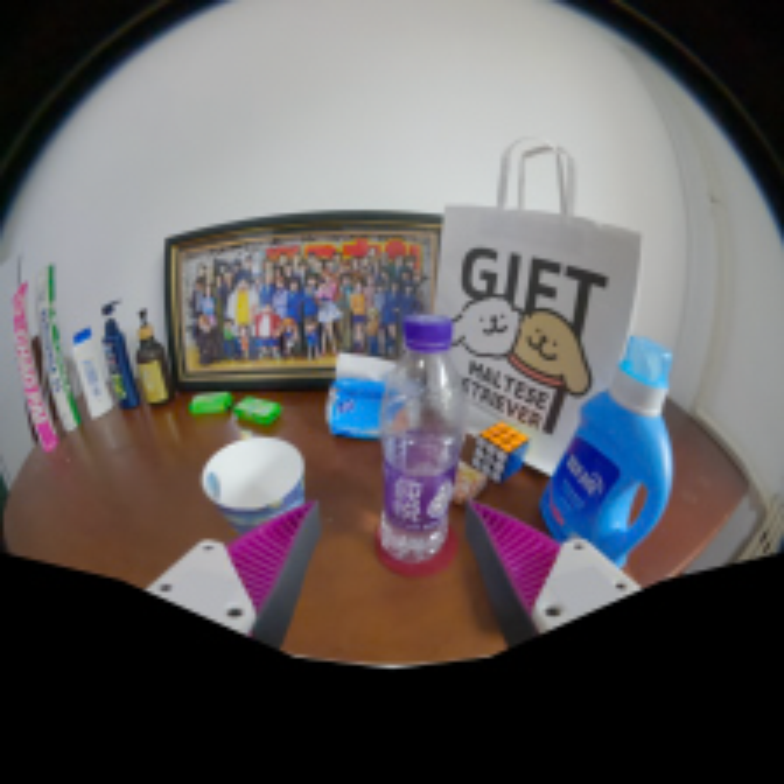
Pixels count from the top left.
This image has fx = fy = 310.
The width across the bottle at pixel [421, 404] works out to 57 millimetres.
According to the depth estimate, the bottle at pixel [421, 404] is 197 millimetres from the camera.
